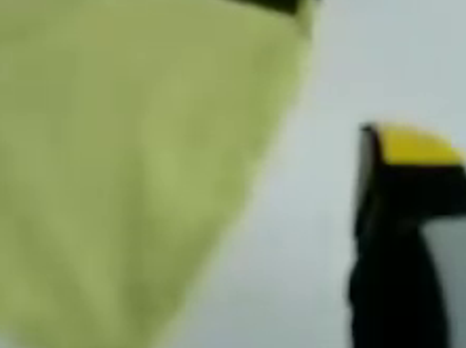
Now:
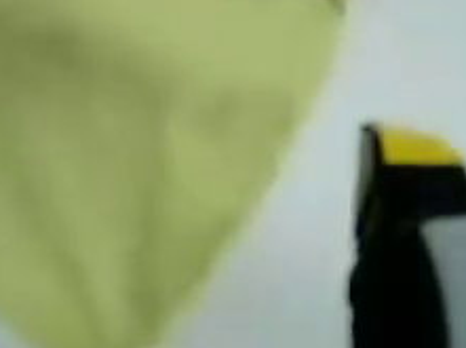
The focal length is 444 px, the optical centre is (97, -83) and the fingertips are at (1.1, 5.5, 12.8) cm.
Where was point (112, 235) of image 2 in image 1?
[101, 249]
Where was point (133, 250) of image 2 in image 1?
[122, 263]
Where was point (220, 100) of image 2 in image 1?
[196, 116]
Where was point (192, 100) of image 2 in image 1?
[170, 117]
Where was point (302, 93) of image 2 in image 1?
[272, 108]
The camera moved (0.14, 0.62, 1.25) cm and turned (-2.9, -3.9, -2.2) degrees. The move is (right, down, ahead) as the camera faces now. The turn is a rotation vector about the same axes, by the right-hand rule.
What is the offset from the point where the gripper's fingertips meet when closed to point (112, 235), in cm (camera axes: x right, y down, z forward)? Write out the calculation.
Same point in image 1: (101, 249)
Lens distortion: too large to triangulate
Depth ≈ 15.4 cm
Right of the camera ≈ 0.7 cm
Down from the camera ≈ 13.5 cm
Offset = (right, down, depth) − fingertips = (0.7, 13.5, 15.4) − (1.1, 5.5, 12.8) = (-0.4, 8.0, 2.6) cm
Between the fingers? no
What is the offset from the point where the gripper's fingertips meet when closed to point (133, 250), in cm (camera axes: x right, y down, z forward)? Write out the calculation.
Same point in image 1: (122, 263)
Lens distortion: too large to triangulate
Depth ≈ 14.7 cm
Right of the camera ≈ 1.5 cm
Down from the camera ≈ 13.9 cm
Offset = (right, down, depth) − fingertips = (1.5, 13.9, 14.7) − (1.1, 5.5, 12.8) = (0.4, 8.4, 1.9) cm
Between the fingers? no
